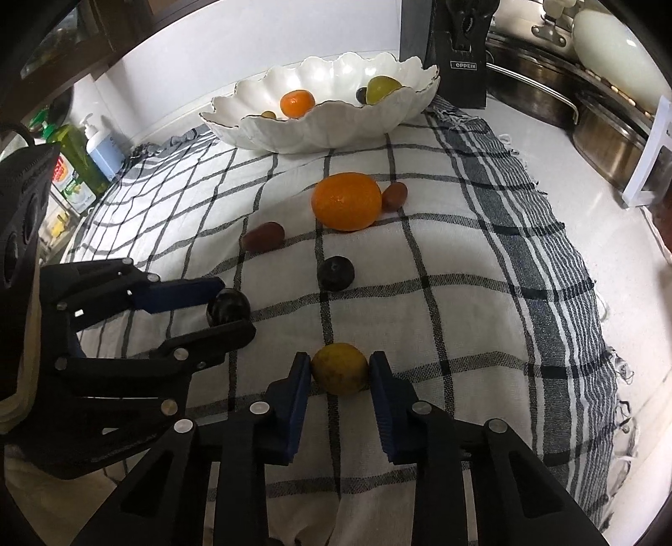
> Is the surface at 217,210 more distant from the camera than 100 mm? (yes/no)
Yes
> I want to know how far the surface at 499,174 is from the camera. Measure in mm.
188
> Is the surface at 362,234 farther from the camera than the surface at 369,448, or is it the other way around?
surface at 362,234
> I want to know how far the surface at 494,386 is from the camera. Measure in mm.
112
> In three-dimensional space, how far apart are the surface at 362,234 and the surface at 280,473, in mm?
156
> Please report the distance between the lens and the surface at 280,473. Measure in mm.
107
> How far is the surface at 369,448 away from the surface at 494,386, in mm?
73
> What's the depth of the surface at 282,428 in this frame, in mm?
73
